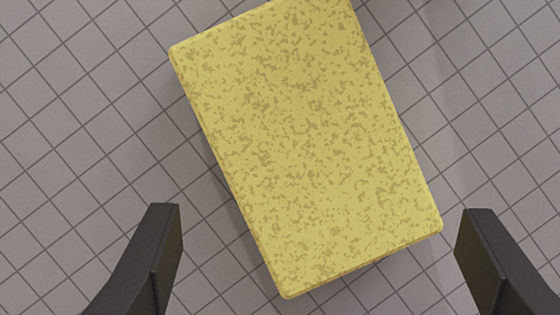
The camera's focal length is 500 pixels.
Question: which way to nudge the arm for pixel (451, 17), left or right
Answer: right

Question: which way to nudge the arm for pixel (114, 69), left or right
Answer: left

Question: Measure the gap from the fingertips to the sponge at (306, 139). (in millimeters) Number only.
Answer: 46

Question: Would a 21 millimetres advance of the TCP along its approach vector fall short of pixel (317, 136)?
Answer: yep

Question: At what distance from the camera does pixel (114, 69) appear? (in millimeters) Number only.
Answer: 192

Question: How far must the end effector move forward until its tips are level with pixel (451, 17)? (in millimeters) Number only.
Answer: 90

